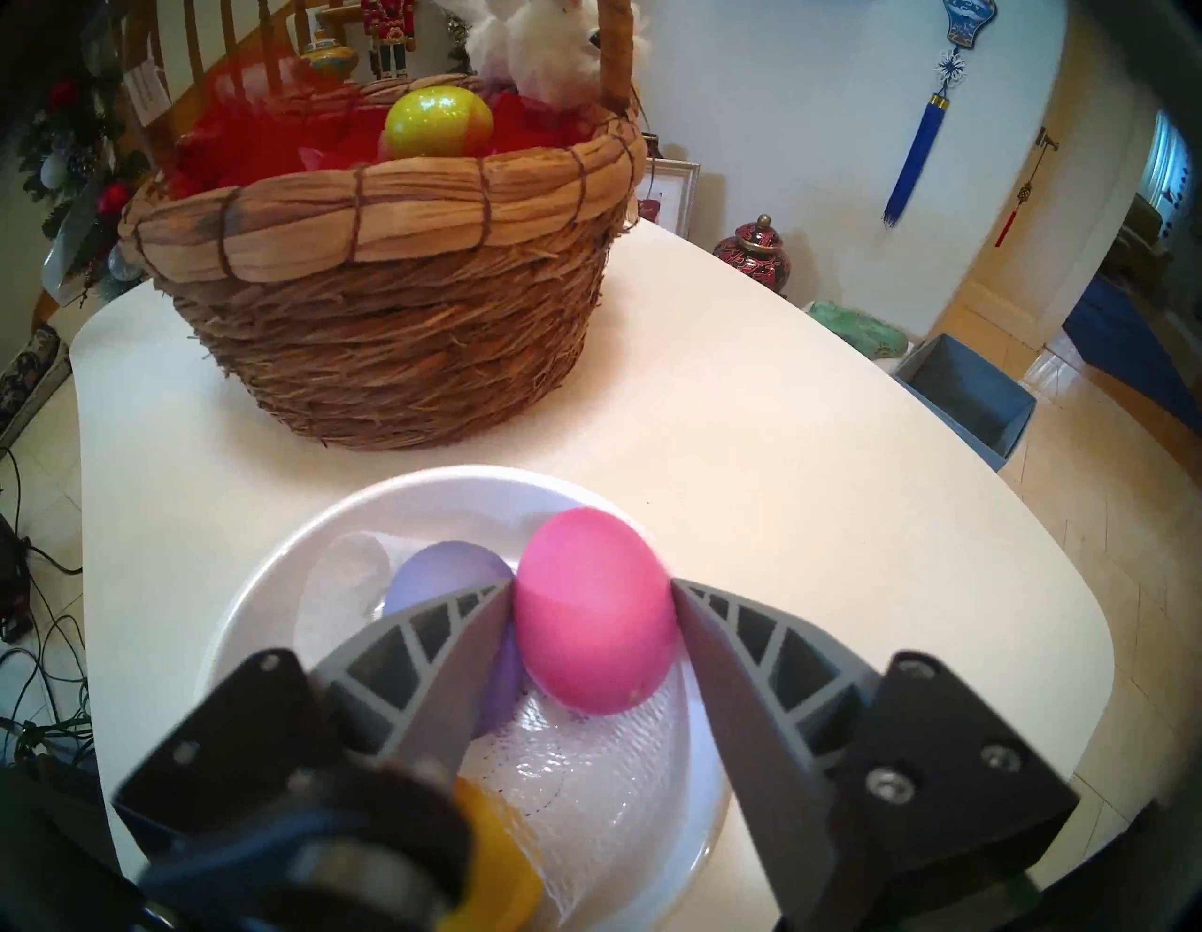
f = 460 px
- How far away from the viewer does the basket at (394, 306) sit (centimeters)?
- approximately 14.7 cm
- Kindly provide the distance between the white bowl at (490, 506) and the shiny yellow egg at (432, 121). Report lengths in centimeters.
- approximately 15.1 cm
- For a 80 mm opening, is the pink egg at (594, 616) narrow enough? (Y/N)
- Y
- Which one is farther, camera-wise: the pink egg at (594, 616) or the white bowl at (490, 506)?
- the white bowl
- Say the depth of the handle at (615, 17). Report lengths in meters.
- approximately 0.165 m
